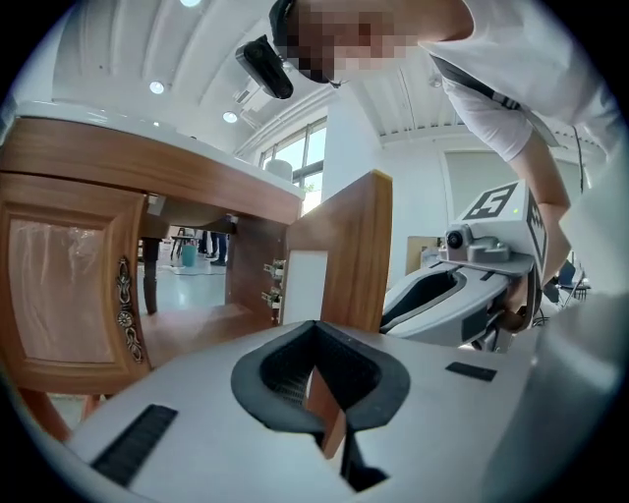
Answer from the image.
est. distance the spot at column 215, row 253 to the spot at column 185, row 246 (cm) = 125
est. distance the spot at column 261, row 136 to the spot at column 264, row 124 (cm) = 59
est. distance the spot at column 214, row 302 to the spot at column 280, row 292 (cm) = 75
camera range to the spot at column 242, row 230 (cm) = 51
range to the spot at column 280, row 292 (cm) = 35
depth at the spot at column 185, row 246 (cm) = 182
